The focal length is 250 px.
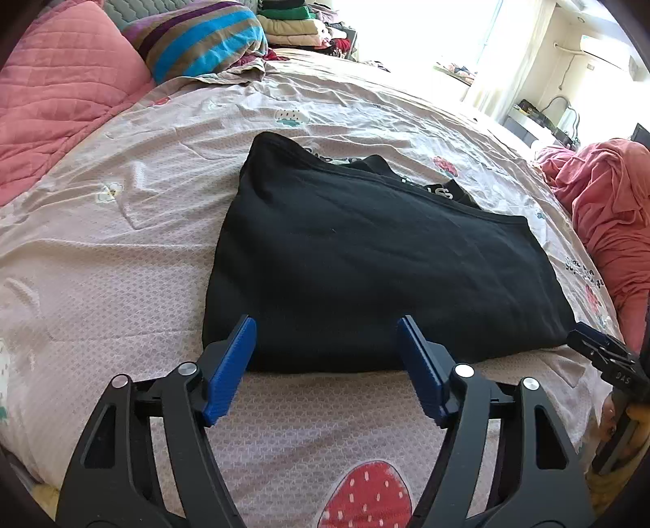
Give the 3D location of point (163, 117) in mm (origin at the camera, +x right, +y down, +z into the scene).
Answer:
(-263, -231, 300)

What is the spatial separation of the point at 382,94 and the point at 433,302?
0.640 m

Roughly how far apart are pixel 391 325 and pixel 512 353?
13.8 centimetres

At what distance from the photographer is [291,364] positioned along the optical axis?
0.125 m

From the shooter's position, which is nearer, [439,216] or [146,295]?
[146,295]

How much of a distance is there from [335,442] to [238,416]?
55 millimetres

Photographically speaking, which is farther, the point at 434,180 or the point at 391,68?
the point at 391,68

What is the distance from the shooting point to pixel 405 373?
0.147 metres

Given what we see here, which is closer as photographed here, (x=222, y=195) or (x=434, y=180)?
(x=222, y=195)

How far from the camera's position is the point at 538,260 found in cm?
27.1

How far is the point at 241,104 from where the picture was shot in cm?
34.1

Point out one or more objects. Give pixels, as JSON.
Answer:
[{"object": "quilted pink pillow", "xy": [61, 89]}, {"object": "crumpled rose-red cloth", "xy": [609, 211]}]

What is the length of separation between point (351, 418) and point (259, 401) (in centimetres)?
5.2

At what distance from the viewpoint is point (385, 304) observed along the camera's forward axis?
15.0 cm

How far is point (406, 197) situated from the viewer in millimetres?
256

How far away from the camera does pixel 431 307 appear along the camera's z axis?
0.154 metres

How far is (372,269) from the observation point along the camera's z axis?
0.165 meters

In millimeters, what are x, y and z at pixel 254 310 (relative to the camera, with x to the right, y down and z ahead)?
(-38, 28, 131)
